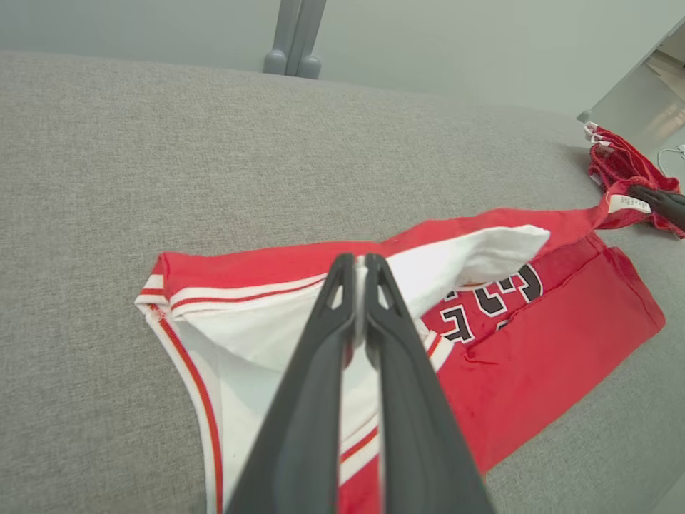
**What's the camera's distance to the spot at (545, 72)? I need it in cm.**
It's about 87.0 centimeters away.

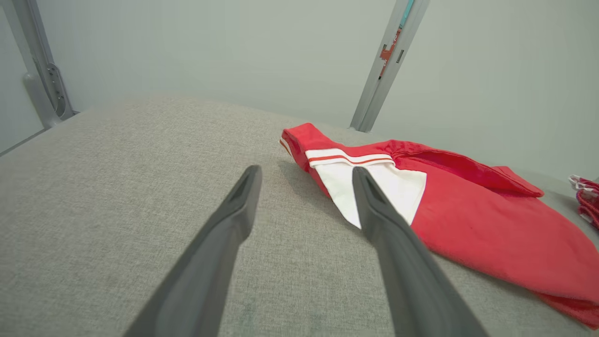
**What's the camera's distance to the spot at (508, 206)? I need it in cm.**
It's about 28.3 centimeters away.

